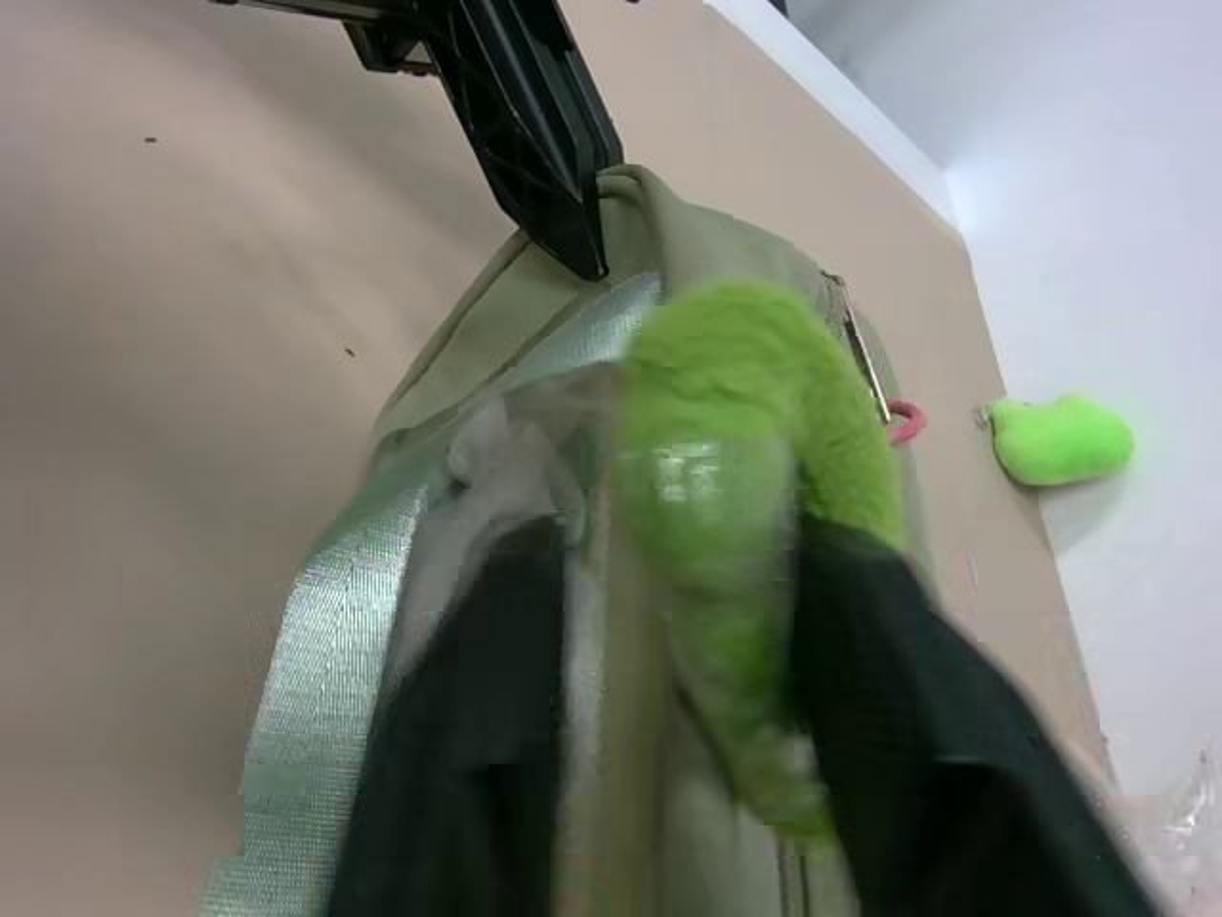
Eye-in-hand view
Along the viewing direction, how far away is the green plush keychain near (1066, 440) (cm)?
About 57.6 cm
Do you know how wide the green plush keychain near (1066, 440) is (cm)?
About 6.6 cm
